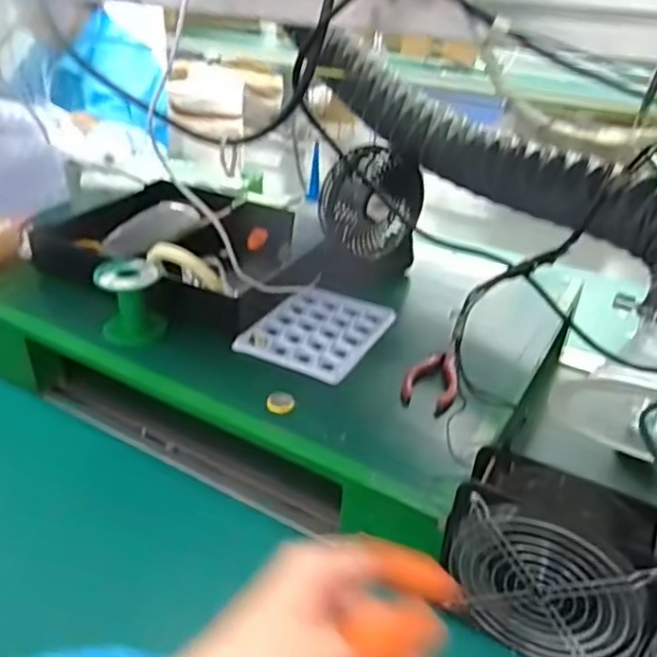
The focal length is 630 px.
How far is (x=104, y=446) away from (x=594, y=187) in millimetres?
678

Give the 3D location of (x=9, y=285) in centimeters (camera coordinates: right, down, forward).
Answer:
(-39.4, -5.3, 77.7)

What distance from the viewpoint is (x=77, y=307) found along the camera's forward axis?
0.804m

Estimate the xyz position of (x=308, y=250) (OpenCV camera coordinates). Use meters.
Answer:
(-0.026, -0.099, 0.803)

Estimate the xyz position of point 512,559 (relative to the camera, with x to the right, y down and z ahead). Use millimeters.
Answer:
(134, 168, 462)

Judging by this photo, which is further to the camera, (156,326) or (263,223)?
(263,223)

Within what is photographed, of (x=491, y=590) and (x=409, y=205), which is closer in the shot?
(x=491, y=590)

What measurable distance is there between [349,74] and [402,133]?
0.110 metres

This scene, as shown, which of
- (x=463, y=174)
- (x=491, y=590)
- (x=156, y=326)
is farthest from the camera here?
(x=463, y=174)

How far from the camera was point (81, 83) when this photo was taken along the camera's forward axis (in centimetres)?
152.1

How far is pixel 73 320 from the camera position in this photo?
0.804 metres

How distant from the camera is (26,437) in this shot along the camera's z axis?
2.716 ft

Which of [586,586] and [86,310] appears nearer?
[586,586]

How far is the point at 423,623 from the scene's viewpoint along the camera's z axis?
31.3cm

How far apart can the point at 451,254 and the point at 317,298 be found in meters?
0.236

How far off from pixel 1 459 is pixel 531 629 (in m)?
0.665

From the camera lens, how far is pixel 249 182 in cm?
115.8

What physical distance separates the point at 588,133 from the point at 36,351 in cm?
65.1

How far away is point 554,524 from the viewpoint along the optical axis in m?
0.446

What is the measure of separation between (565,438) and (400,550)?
1.560 feet

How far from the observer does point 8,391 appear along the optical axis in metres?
0.852

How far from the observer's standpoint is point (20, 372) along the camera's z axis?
0.731 m

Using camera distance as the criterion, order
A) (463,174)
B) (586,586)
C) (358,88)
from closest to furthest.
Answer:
1. (586,586)
2. (463,174)
3. (358,88)
